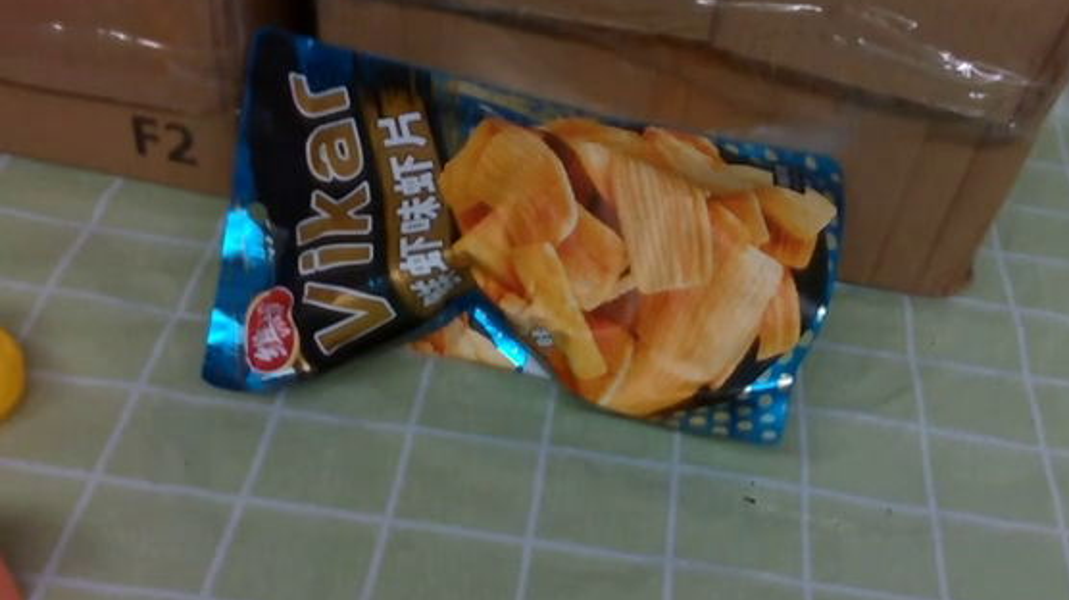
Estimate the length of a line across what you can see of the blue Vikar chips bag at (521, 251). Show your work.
Actual size ≈ 21.8 cm
Endpoints: (234, 206), (830, 300)
Size in pixels = √((830 - 234)² + (300 - 206)²) = 603 px
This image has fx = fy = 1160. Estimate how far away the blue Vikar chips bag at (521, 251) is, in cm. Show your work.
Depth = focal length × actual size / size in pixels = 1160 × 21.8 / 603 = 41.9 cm
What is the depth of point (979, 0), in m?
0.39
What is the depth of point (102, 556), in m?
0.37
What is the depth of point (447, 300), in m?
0.42
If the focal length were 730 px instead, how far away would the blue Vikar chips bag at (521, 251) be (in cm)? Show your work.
Depth = focal length × actual size / size in pixels = 730 × 21.8 / 603 = 26.4 cm
